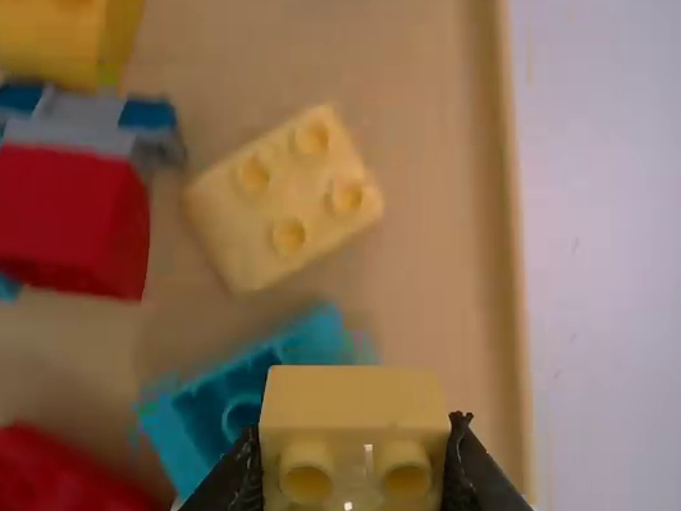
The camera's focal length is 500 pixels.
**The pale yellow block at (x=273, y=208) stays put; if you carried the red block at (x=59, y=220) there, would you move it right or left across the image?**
right

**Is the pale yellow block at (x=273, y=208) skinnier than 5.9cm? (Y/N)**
Y

